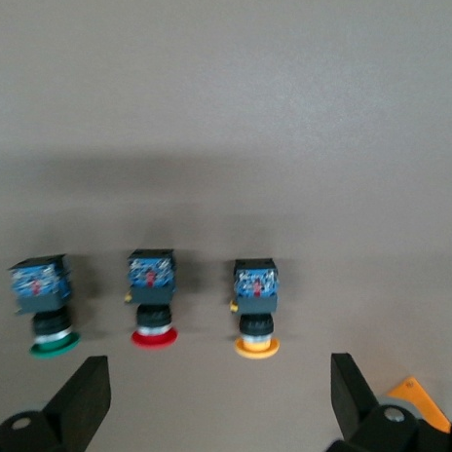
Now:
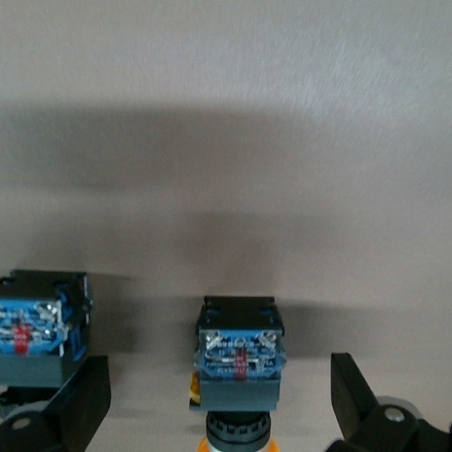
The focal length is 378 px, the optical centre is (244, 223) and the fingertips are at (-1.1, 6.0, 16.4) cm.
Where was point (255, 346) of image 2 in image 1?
[264, 278]
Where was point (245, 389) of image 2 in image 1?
[260, 300]
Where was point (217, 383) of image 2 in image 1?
[246, 298]
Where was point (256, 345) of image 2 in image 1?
[264, 277]
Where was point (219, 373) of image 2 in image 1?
[246, 292]
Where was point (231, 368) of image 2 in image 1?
[252, 290]
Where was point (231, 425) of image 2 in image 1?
[253, 321]
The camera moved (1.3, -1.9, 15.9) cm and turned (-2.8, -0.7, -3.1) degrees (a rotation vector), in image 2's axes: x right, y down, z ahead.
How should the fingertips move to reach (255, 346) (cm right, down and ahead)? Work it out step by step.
In image 1: (264, 278)
Lens distortion: small
With the camera's turn undone = (264, 278) rotated by (2.8, 0.7, 3.1) degrees = (266, 260)
Disparity in y = 260 - 346 = -86 px
Pixels from centre = 260 - 223 = 37 px
Depth = (focal length · move down - pixels from centre · move ahead) / disparity = (378 · (-1.9) - 37 · 15.9) / (-86) = (-718.2 - 588.3) / (-86) = -1306.5 / (-86) = 15.2 cm
Right of the camera = (x - centre x) · depth / focal length = (255 - 244) · 15.2 / 378 = 0.4 cm
Down from the camera = (y - centre y) · depth / focal length = (346 - 223) · 15.2 / 378 = 4.9 cm
Offset = (right, down, depth) - fingertips = (0.4, 4.9, 15.2) - (-1.1, 6.0, 16.4) = (1.5, -1.1, -1.2) cm
If I closed now, would that point be between the fingertips? maybe
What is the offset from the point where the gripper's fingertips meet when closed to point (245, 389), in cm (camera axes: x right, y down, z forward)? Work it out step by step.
In image 1: (260, 300)
Lens distortion: small
With the camera's turn undone = (260, 300) rotated by (2.8, 0.7, 3.1) degrees = (261, 282)
Disparity in y = 282 - 389 = -107 px
Pixels from centre = 282 - 223 = 59 px
Depth = (focal length · move down - pixels from centre · move ahead) / disparity = (378 · (-1.9) - 59 · 15.9) / (-107) = (-718.2 - 938.1) / (-107) = -1656.3 / (-107) = 15.5 cm
Right of the camera = (x - centre x) · depth / focal length = (245 - 244) · 15.5 / 378 = 0.0 cm
Down from the camera = (y - centre y) · depth / focal length = (389 - 223) · 15.5 / 378 = 6.8 cm
Offset = (right, down, depth) - fingertips = (0.0, 6.8, 15.5) - (-1.1, 6.0, 16.4) = (1.1, 0.8, -0.9) cm
If I closed now, would that point be between the fingertips? yes
